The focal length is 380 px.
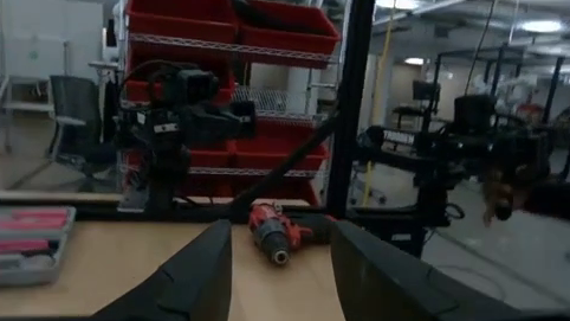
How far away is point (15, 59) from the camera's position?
4.17 meters

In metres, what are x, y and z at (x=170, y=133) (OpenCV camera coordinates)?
(-0.171, -0.040, 0.558)

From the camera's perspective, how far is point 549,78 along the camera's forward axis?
5185 mm

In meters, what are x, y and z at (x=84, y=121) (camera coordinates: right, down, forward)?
(-1.767, -0.344, 3.228)

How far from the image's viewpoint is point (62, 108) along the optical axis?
3187 millimetres

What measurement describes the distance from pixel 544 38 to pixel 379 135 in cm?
547.6

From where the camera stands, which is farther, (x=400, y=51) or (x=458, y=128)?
(x=400, y=51)

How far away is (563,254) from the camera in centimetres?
346.2

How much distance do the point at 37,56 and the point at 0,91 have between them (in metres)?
0.58

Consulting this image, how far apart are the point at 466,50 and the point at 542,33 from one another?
3.094ft

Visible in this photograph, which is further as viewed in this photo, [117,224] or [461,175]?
[461,175]

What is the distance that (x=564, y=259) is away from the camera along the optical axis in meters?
3.30

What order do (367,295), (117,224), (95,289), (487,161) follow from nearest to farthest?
(367,295) < (95,289) < (117,224) < (487,161)

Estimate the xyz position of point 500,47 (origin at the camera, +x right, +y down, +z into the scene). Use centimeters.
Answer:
(276.8, -144.6, 522.6)

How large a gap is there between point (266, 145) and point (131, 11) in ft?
3.59

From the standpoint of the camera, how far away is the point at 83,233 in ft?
2.07

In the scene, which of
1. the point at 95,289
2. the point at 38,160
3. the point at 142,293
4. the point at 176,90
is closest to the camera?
the point at 142,293

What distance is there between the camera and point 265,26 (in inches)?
88.41

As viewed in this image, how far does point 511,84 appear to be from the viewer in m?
5.22

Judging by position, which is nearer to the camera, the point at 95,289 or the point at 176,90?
the point at 95,289

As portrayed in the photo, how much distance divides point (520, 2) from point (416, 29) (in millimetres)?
1326

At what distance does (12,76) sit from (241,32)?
3526 mm

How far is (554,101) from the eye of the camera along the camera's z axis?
518.1cm
